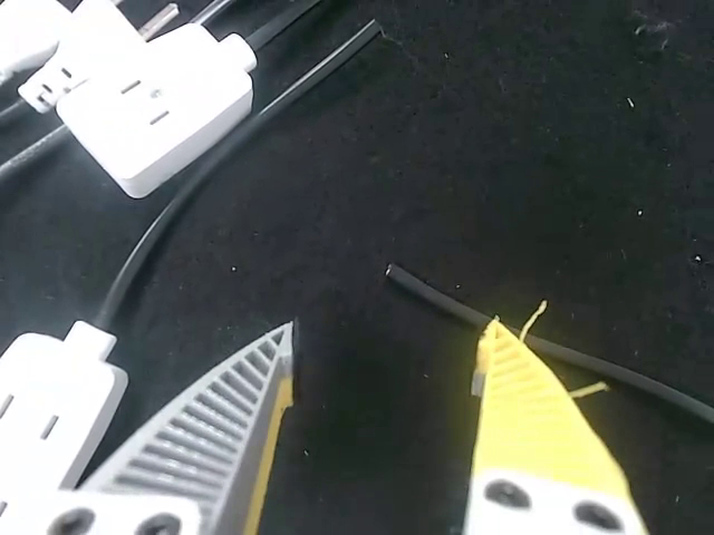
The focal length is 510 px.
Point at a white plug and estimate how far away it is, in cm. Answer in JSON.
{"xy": [97, 36], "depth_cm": 15.0}
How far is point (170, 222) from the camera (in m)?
0.156
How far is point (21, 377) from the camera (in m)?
0.132
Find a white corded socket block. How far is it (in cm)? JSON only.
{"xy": [147, 116], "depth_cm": 14.2}
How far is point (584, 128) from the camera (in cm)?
18.8
